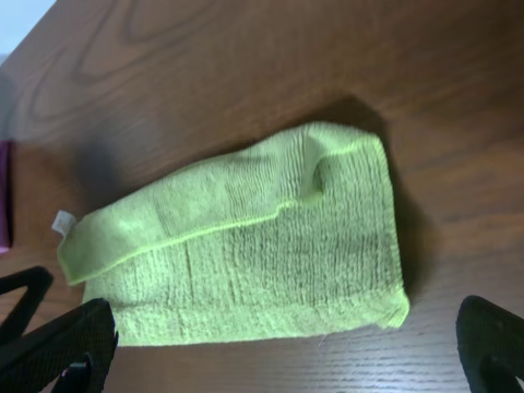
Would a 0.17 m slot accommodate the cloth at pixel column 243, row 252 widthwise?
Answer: yes
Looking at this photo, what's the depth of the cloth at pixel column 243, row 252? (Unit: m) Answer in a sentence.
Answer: In this image, the depth of the cloth at pixel column 243, row 252 is roughly 0.211 m.
